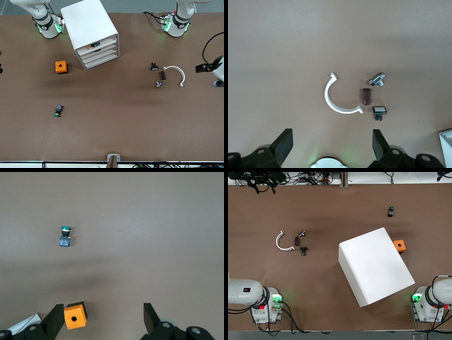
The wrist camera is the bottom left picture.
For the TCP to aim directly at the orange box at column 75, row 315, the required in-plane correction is 13.4 cm to the left and 21.6 cm down.
